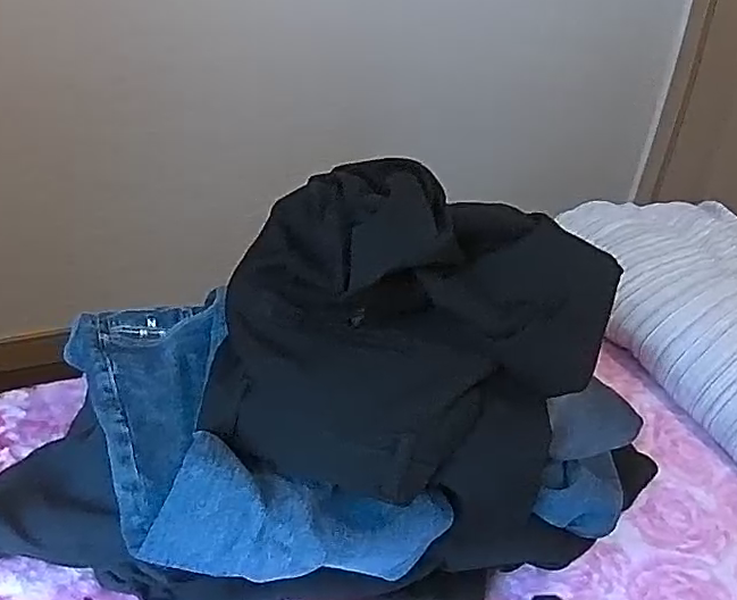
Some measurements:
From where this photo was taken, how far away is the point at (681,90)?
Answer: Approx. 8.0 feet
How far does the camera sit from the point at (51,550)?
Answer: Approx. 2.0 feet
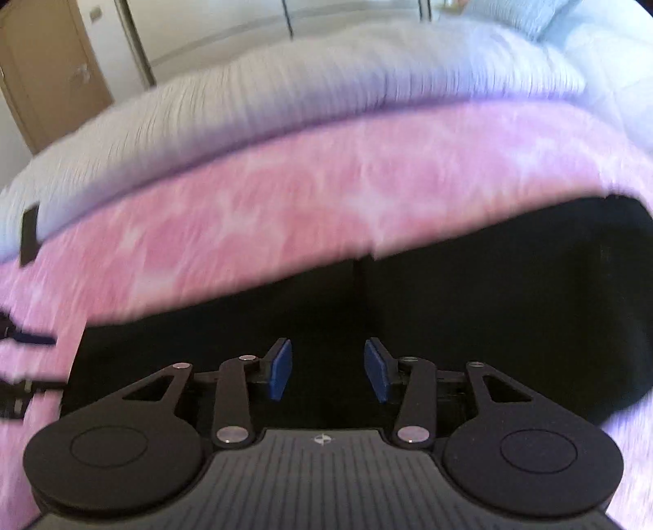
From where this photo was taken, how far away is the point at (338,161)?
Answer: Approx. 1.2 feet
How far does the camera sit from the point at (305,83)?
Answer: Approx. 1.5 feet
